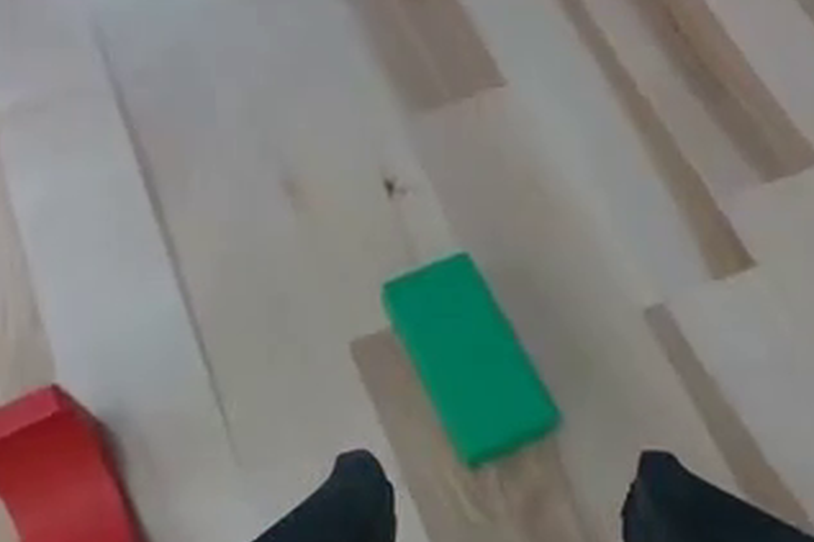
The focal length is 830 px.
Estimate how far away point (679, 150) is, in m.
0.289
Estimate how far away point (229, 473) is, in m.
0.244
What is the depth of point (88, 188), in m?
0.283
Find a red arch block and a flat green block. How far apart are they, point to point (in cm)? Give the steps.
Red arch block: pixel (60, 507), depth ≈ 22.8 cm
Flat green block: pixel (468, 358), depth ≈ 24.5 cm
Offset in the image plane ≈ 12.0 cm
Depth offset = 24.5 - 22.8 = 1.7 cm
Straight-line distance = √(offset in the image plane² + depth offset²) = √(12.0² + 1.7²) = 12.1 cm
